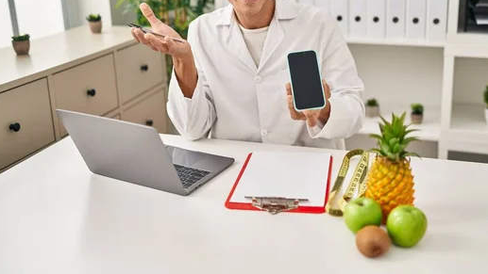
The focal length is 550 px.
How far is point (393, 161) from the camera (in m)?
1.112
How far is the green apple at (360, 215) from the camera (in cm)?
108.2
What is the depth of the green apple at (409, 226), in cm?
103.7
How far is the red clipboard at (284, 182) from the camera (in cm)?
122.2
